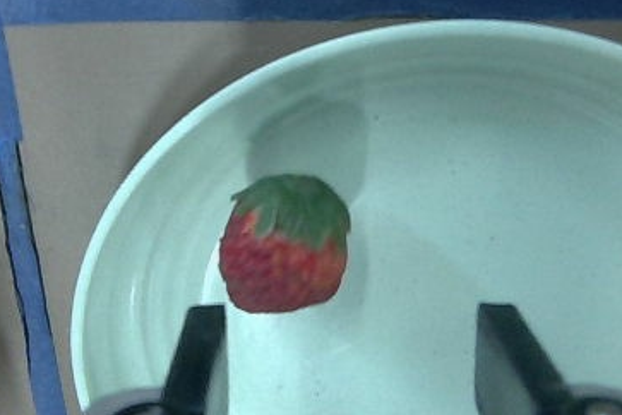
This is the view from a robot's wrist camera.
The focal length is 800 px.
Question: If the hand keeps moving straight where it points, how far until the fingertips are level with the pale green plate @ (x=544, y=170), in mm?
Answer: 48

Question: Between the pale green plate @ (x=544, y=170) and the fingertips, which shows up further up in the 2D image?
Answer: the pale green plate @ (x=544, y=170)

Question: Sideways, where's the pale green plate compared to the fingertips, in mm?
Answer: 49 to the right

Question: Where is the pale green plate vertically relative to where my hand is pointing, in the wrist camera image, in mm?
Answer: 25 up

